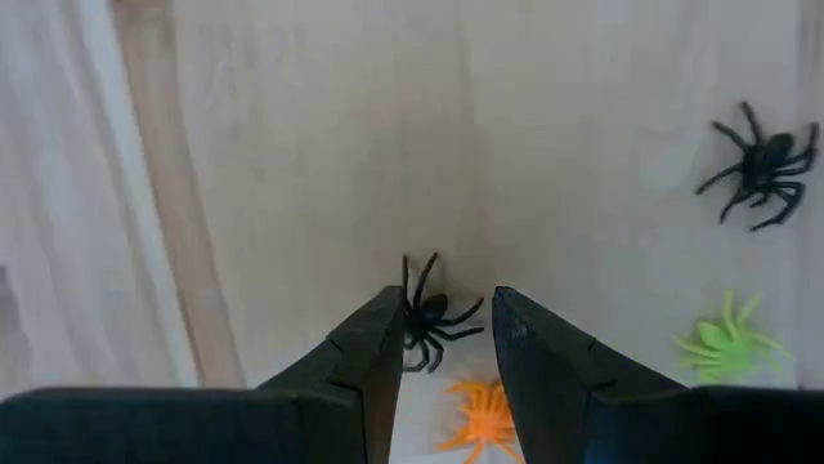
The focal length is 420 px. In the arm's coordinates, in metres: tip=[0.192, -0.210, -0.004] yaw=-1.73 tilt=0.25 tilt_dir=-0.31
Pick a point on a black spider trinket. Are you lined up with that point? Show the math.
Black spider trinket: pixel (431, 320)
Going straight down, the gripper lands at: (448, 296)
Offset right in the image ~ -0.005 m
Offset up in the image ~ -0.008 m
Image right, in the arm's axes = (cos(yaw), sin(yaw)) = (cos(-1.73), sin(-1.73)) = (-0.159, -0.987)
Image up, in the arm's axes = (-sin(yaw), cos(yaw)) = (0.987, -0.159)
Move = offset right * image right + offset up * image up = -0.005 * (-0.159, -0.987) + (-0.008) * (0.987, -0.159) = (-0.007, 0.006) m
Goal = tip + move = (0.192, -0.210) + (-0.007, 0.006) = (0.185, -0.204) m
Length of the move = sqrt((-0.007)**2 + 0.006**2) = 0.009 m
Lined up (within 0.02 m)? 0.009 < 0.02, so yes
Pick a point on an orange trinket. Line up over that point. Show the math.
Orange trinket: pixel (483, 415)
Going straight down, the gripper lands at: (448, 296)
Offset right in the image ~ 0.011 m
Offset up in the image ~ -0.039 m
Image right, in the arm's axes = (cos(yaw), sin(yaw)) = (cos(-1.73), sin(-1.73)) = (-0.159, -0.987)
Image up, in the arm's axes = (-sin(yaw), cos(yaw)) = (0.987, -0.159)
Move = offset right * image right + offset up * image up = 0.011 * (-0.159, -0.987) + (-0.039) * (0.987, -0.159) = (-0.040, -0.005) m
Goal = tip + move = (0.192, -0.210) + (-0.040, -0.005) = (0.152, -0.215) m
Length of the move = sqrt((-0.040)**2 + (-0.005)**2) = 0.040 m
Already lined up (within 0.02 m)? 0.040 >= 0.02, so no
